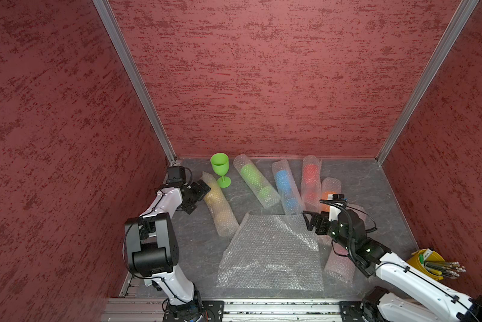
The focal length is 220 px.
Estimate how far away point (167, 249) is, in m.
0.48
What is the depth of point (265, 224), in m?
0.97
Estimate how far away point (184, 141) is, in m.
1.18
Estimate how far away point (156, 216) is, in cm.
51.0
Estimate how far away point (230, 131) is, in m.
1.11
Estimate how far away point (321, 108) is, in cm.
101.4
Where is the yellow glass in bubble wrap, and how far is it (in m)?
(225, 219), 0.896 m
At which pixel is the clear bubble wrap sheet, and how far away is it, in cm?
(263, 246), 90.6 cm
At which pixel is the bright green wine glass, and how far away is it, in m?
(220, 161), 1.067 m
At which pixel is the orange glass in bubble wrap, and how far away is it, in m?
(330, 186), 1.007 m
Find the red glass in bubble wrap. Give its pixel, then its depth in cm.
(311, 181), 103.9 cm
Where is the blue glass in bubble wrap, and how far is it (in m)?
(290, 197), 0.976 m
